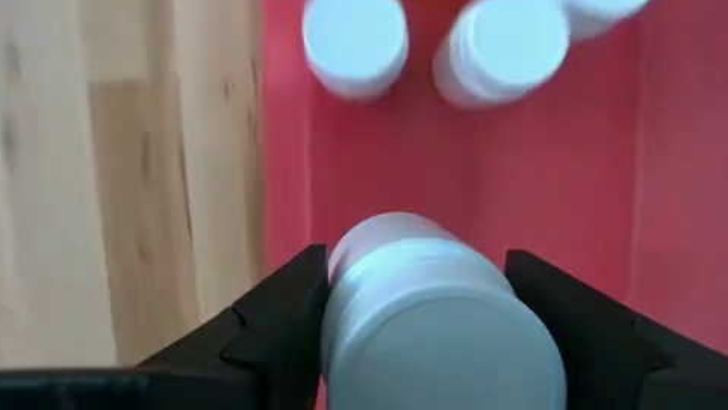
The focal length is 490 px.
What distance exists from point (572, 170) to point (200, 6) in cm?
20.1

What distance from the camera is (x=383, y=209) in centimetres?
24.6

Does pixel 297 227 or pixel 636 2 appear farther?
pixel 297 227

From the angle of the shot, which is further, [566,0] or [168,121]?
[168,121]

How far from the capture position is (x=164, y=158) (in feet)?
0.795

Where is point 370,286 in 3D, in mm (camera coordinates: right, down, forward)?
(1, 13, 78)

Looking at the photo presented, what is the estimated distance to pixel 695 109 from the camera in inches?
8.15

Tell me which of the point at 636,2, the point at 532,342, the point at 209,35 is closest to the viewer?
the point at 532,342

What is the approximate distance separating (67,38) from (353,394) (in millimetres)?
241

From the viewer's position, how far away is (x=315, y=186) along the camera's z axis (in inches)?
9.64

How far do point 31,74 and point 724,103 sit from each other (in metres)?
0.309

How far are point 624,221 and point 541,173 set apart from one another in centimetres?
5.1

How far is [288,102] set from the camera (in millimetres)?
240

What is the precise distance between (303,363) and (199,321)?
7.35 inches

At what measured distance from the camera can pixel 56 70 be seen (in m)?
0.236

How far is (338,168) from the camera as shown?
24.4 cm

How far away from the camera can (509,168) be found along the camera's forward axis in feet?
0.804

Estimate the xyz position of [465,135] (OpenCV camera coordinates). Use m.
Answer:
(0.051, -0.035, 0.243)

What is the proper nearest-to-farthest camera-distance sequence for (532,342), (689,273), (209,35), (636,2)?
1. (532,342)
2. (636,2)
3. (689,273)
4. (209,35)

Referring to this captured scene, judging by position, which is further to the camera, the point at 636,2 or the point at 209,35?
the point at 209,35

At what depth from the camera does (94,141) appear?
24.1cm

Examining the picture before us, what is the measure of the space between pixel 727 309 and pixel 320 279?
0.184m

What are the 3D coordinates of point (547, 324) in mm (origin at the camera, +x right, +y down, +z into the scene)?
(31, 20, 84)
